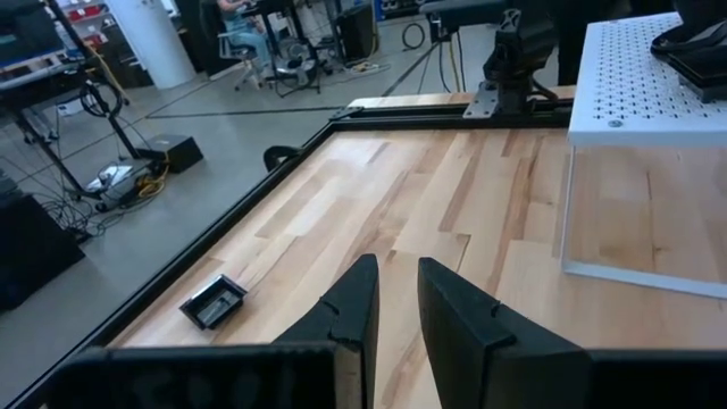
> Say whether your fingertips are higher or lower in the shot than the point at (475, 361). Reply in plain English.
The fingertips are higher in the shot.
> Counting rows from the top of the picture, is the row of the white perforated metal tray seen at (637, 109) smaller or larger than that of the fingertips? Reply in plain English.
The row number is smaller for the white perforated metal tray seen at (637, 109).
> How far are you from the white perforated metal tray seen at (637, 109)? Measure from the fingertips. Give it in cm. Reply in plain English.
The white perforated metal tray seen at (637, 109) is 28.2 centimetres away.
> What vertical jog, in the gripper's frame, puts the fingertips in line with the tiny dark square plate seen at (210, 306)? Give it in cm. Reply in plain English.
The up/down offset of the tiny dark square plate seen at (210, 306) from the tool axis, in the gripper's own frame, is 20.4 centimetres down.
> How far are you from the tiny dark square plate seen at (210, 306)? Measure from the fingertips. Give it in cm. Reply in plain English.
The tiny dark square plate seen at (210, 306) is 39.3 centimetres away.
